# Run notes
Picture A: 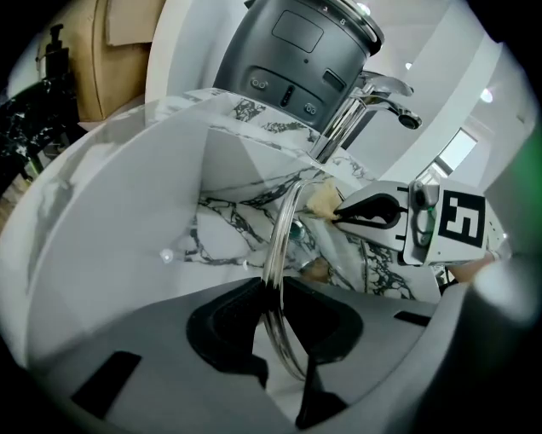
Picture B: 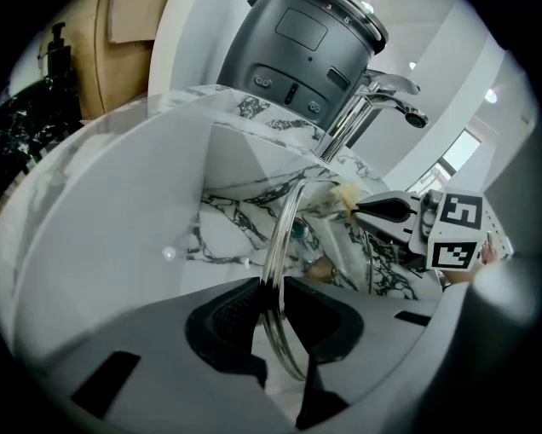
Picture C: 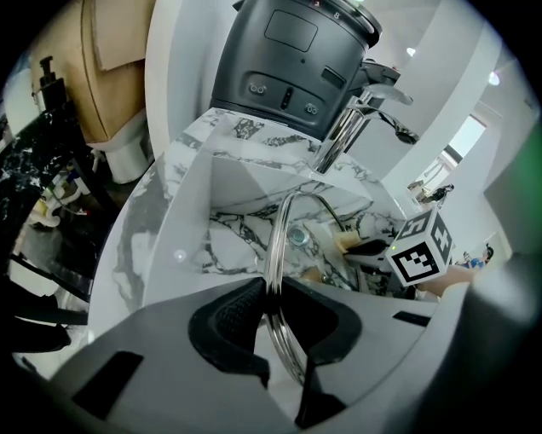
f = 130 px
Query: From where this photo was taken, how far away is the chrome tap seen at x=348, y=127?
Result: About 169 mm.
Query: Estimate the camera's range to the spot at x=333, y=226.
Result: About 364 mm.
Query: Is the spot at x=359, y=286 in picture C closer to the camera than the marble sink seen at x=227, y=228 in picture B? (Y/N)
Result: N.
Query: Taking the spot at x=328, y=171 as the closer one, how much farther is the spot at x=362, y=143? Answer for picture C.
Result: About 212 mm.
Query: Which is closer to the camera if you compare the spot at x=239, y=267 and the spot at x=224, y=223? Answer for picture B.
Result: The spot at x=239, y=267.
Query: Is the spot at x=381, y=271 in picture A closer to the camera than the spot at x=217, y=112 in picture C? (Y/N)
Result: N.
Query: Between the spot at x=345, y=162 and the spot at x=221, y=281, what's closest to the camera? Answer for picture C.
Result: The spot at x=221, y=281.
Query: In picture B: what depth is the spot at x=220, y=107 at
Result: About 139 mm.
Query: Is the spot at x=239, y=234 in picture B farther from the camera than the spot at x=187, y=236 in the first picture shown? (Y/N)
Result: Y.
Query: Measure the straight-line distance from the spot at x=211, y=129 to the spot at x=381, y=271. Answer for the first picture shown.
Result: About 438 mm.
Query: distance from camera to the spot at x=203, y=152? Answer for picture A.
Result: About 156 mm.
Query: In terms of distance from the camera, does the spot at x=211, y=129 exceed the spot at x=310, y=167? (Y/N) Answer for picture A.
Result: N.
